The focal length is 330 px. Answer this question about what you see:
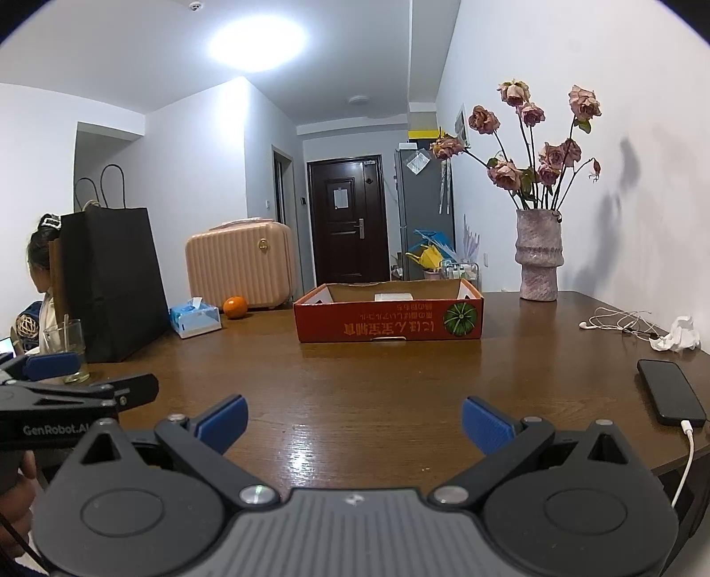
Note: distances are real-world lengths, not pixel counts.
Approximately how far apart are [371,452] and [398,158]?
3.316m

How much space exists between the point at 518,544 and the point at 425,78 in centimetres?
371.9

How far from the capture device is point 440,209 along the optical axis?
3132mm

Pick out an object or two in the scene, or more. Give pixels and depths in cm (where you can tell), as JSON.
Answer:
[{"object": "tissue box", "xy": [195, 318], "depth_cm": 67.4}, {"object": "black phone", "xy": [670, 392]}, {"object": "shallow red cardboard box", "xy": [388, 321], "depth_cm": 54.6}, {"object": "black paper bag", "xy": [111, 280], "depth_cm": 52.7}, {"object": "crumpled tissue", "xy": [677, 340]}, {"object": "straw", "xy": [65, 332]}]

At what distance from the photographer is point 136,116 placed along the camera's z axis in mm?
2580

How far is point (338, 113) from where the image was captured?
4.030 meters

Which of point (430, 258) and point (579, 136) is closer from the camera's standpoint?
point (579, 136)

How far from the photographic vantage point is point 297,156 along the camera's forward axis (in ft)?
14.570

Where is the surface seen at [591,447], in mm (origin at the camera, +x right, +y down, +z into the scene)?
(59, 32, 63)

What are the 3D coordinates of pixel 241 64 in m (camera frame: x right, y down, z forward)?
(-1.090, -2.433, 2.293)

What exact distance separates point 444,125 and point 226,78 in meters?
2.303

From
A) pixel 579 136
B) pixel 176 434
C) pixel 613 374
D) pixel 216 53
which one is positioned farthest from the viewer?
pixel 216 53

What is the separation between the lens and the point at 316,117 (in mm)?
4125

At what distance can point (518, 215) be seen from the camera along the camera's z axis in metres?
0.753

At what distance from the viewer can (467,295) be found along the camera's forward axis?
2.091 ft

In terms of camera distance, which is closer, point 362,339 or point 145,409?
point 145,409

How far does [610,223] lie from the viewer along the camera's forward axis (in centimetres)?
63.9

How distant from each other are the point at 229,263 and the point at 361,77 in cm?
332.8
